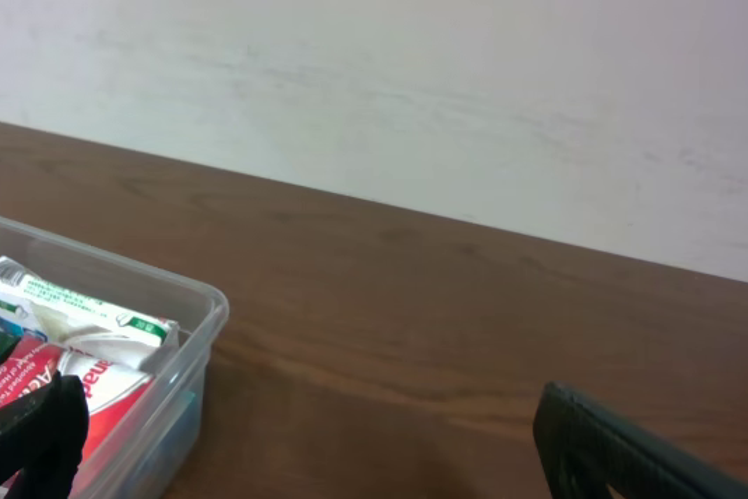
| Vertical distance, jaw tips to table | 7 in |
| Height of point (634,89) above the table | 8 in |
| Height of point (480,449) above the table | 0 in |
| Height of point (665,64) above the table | 9 in |
